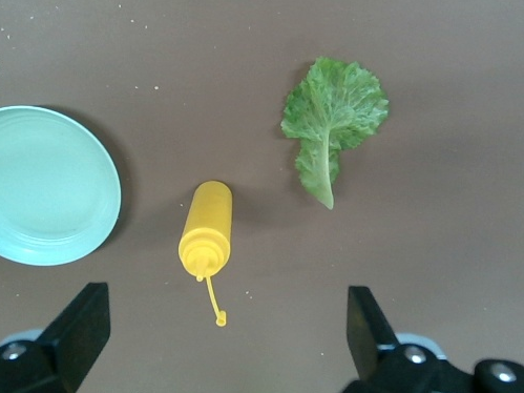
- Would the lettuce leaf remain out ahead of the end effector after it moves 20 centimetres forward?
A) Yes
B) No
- A
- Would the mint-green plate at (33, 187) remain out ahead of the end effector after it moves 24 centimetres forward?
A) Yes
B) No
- A
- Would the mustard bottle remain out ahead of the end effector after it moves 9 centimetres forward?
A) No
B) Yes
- B
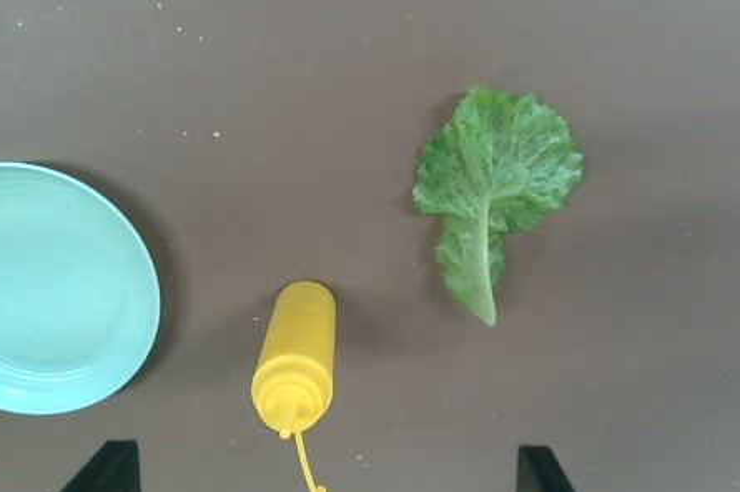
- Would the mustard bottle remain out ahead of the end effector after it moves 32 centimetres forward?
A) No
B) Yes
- A
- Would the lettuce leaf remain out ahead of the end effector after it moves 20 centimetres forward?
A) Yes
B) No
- A
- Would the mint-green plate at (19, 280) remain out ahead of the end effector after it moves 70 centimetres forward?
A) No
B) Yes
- A
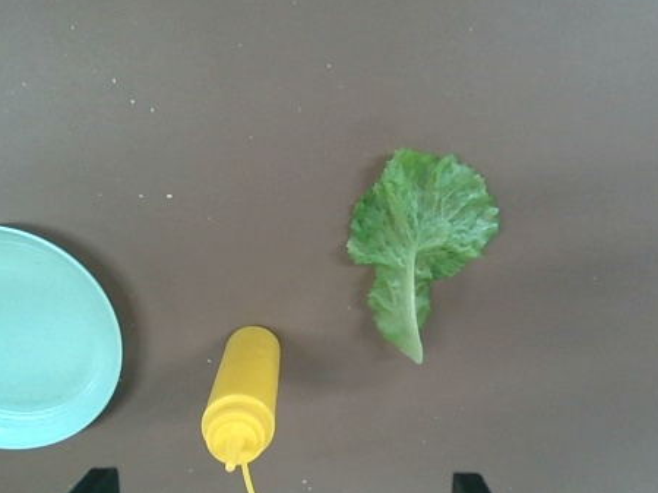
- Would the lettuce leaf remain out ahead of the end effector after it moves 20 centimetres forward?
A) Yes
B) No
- A
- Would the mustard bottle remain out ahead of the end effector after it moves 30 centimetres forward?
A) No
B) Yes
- A
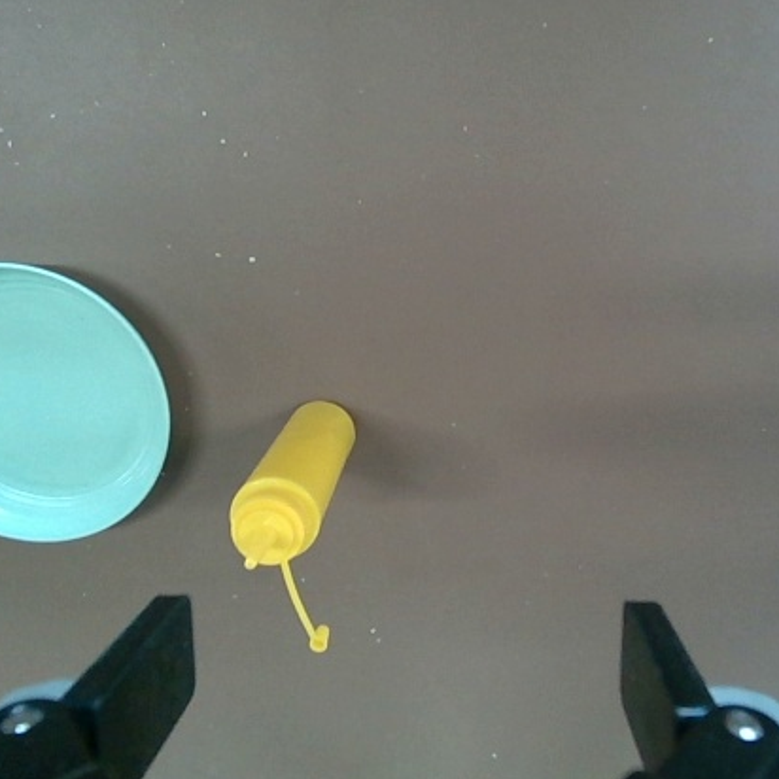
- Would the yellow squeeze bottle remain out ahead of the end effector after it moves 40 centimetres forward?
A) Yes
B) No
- B
